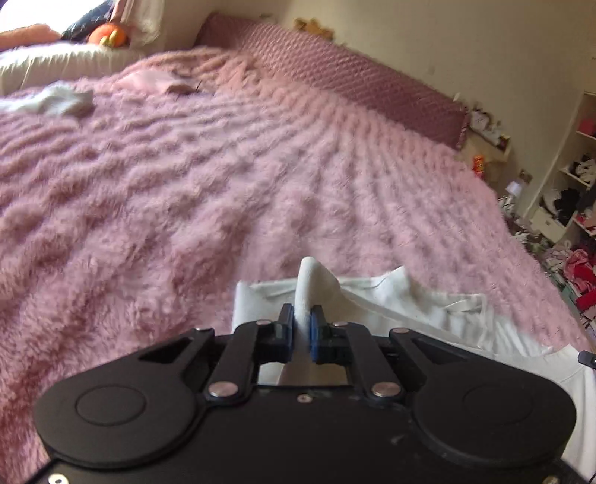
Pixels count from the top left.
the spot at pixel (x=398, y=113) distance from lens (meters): 1.58
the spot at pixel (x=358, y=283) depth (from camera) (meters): 0.29
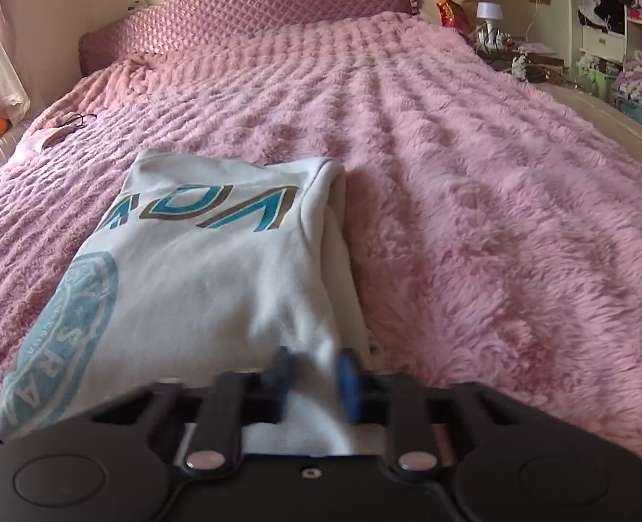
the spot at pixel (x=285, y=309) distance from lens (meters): 0.14
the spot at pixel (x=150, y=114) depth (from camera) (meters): 0.81
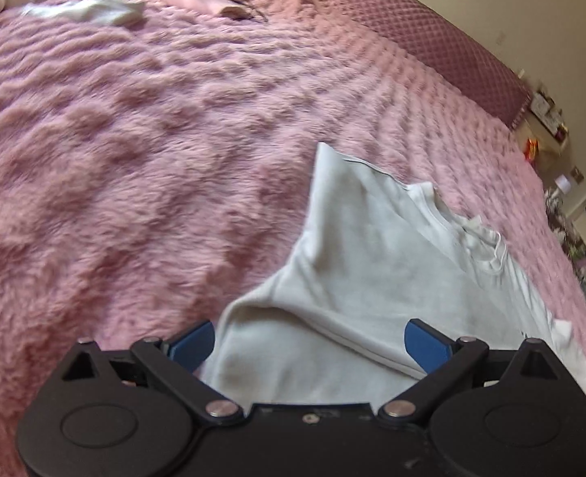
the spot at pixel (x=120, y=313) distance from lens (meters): 0.16
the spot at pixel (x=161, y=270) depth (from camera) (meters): 0.19
